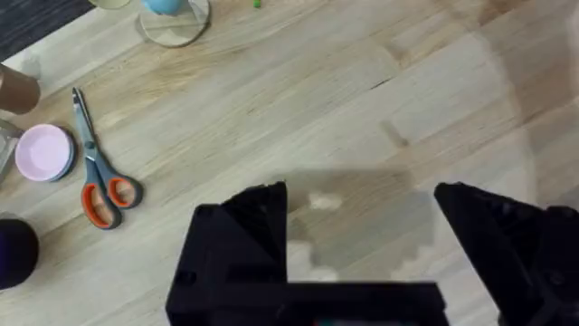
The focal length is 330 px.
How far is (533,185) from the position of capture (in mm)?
401

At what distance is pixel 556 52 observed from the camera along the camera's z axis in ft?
1.370

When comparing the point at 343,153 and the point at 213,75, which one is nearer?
the point at 343,153

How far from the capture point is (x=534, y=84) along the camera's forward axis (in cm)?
41.6

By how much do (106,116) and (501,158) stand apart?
1.746ft

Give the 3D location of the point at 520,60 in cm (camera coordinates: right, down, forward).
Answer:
(29.9, -13.5, 42.1)

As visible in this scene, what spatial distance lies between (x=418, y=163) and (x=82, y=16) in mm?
533

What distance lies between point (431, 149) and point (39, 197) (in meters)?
0.540

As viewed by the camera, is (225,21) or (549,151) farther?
(225,21)

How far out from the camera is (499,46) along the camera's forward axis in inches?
16.76

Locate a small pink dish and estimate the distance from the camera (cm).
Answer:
(45, 151), 46.2 cm

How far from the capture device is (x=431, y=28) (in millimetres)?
438

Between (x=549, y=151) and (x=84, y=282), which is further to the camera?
(x=84, y=282)

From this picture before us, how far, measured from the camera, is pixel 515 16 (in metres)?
0.429

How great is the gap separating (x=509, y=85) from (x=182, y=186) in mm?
445

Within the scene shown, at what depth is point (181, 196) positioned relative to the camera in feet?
1.459

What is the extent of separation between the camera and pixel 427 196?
41.2 centimetres

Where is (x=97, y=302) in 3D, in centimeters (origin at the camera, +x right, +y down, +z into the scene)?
(-25.2, 18.0, 43.7)
